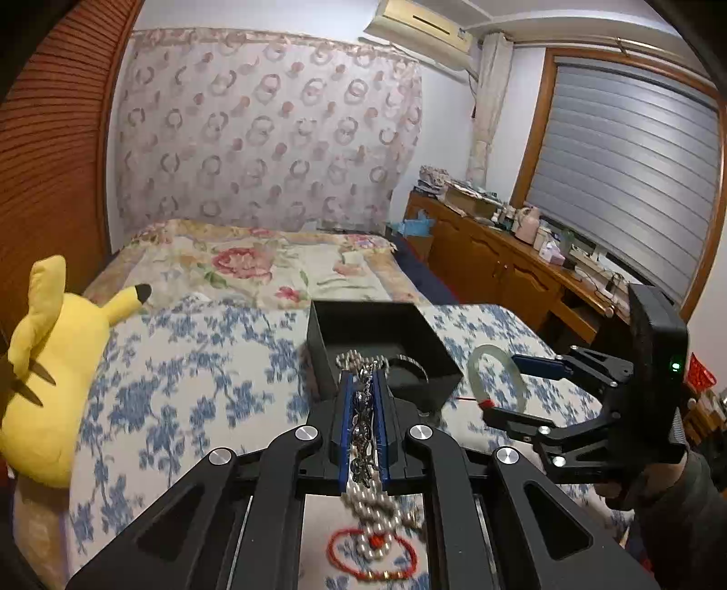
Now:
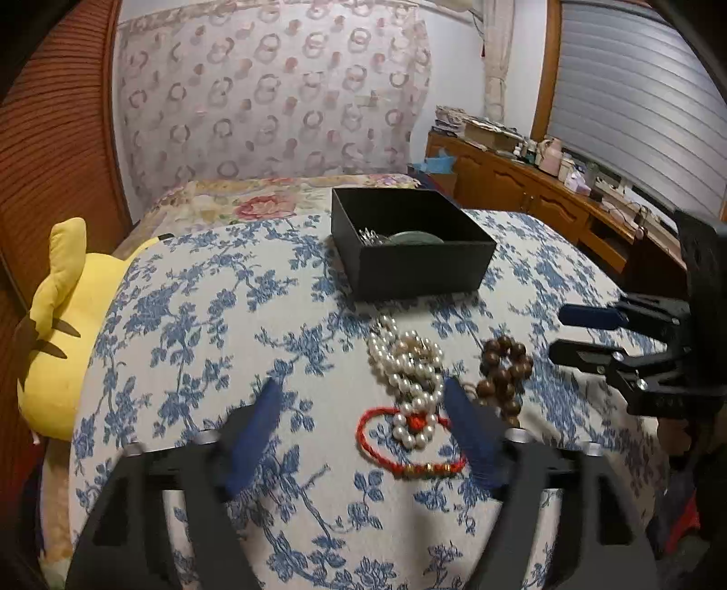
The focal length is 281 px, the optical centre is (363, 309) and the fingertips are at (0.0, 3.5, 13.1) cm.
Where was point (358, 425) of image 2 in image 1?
[328, 542]
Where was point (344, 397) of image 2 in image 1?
[317, 518]
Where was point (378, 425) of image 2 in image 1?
[345, 541]
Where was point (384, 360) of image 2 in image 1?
[351, 491]
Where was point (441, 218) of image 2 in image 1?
[413, 332]
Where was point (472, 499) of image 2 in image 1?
out of view
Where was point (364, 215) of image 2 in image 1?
[338, 329]
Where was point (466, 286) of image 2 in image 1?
[431, 407]
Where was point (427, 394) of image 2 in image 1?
[387, 520]
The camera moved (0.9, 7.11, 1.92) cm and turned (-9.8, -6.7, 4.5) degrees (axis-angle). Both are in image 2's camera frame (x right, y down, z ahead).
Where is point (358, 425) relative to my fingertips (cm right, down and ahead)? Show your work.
In image 1: (328, 542)
Lens distortion: too large to triangulate
Depth ~ 15.6 cm
Right of the camera ~ -0.3 cm
Down from the camera ~ 6.9 cm
Offset = (right, down, depth) - fingertips = (-0.3, 6.9, 15.6) - (0.0, 3.5, 13.1) = (-0.3, 3.4, 2.5) cm
Between the fingers? no
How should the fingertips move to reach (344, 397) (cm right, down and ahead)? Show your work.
In image 1: (317, 518)
Lens distortion: too large to triangulate
Depth ~ 17.1 cm
Right of the camera ~ -1.2 cm
Down from the camera ~ 5.6 cm
Offset = (right, down, depth) - fingertips = (-1.2, 5.6, 17.1) - (0.0, 3.5, 13.1) = (-1.2, 2.1, 4.0) cm
Between the fingers? no
